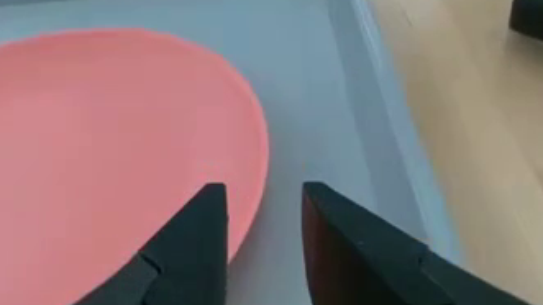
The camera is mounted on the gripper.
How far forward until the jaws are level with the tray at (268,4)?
294 mm.

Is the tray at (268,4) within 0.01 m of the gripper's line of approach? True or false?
false

